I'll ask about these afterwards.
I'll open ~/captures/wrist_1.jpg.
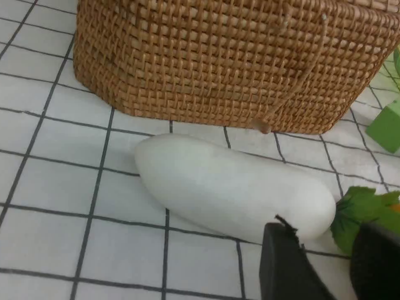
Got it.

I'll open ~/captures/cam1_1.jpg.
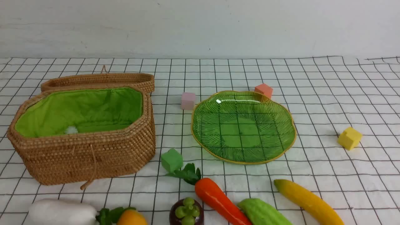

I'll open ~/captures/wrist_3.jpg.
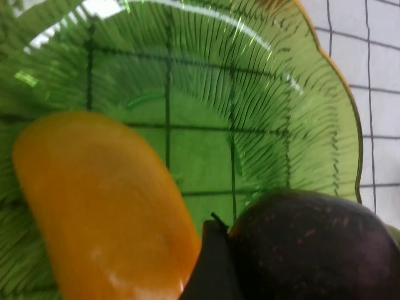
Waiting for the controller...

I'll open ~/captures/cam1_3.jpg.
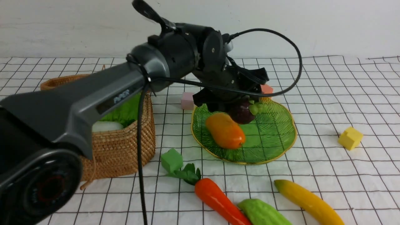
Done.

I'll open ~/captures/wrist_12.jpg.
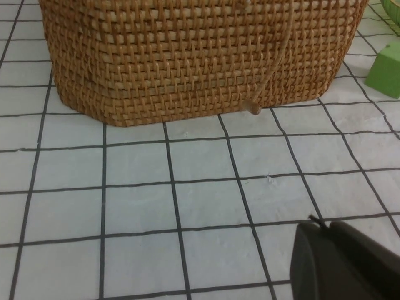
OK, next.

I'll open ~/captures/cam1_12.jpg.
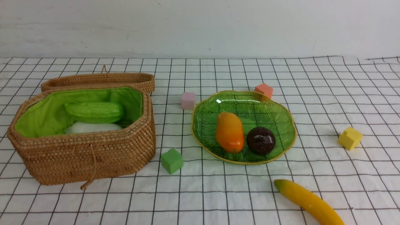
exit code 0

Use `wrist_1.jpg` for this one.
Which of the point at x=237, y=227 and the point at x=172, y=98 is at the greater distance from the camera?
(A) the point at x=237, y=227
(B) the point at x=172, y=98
(B) the point at x=172, y=98

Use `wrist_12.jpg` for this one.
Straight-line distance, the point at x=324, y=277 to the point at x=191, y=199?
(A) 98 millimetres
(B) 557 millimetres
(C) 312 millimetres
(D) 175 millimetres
(D) 175 millimetres

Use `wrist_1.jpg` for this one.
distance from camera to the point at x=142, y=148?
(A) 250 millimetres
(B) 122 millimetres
(A) 250 millimetres

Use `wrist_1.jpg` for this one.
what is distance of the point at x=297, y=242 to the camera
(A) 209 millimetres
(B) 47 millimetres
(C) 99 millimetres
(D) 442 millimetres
(C) 99 millimetres

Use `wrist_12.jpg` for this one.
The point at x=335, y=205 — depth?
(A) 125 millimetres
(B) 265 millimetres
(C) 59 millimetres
(B) 265 millimetres

